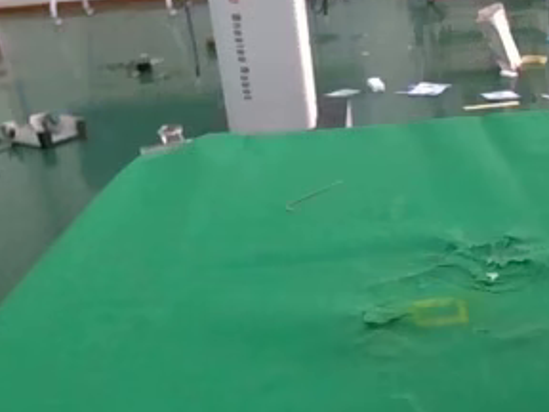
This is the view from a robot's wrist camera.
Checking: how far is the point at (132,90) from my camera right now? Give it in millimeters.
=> 4352 mm.
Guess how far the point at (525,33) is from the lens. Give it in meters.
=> 4.455 m.
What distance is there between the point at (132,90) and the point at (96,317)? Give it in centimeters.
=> 390.9 cm.
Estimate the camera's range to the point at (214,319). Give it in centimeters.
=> 53.7 cm.
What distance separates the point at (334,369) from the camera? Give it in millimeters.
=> 460 mm.
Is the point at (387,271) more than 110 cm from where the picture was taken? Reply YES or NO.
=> NO.
